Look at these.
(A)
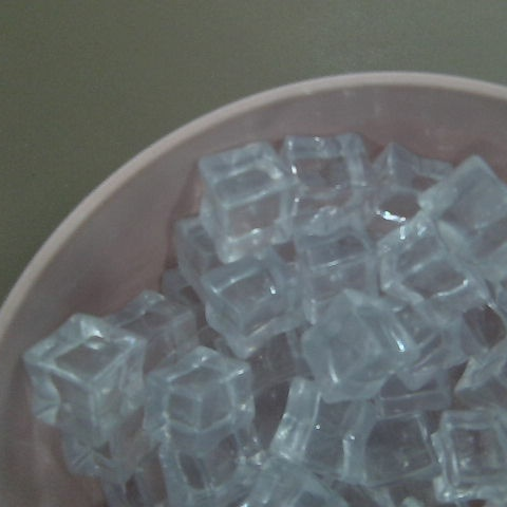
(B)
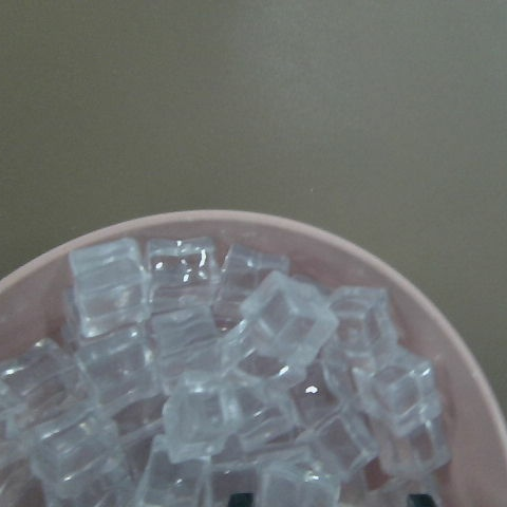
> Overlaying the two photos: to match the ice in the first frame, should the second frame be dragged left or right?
right
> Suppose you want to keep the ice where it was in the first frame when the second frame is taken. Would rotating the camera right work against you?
yes
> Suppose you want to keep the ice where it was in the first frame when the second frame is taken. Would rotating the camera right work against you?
yes
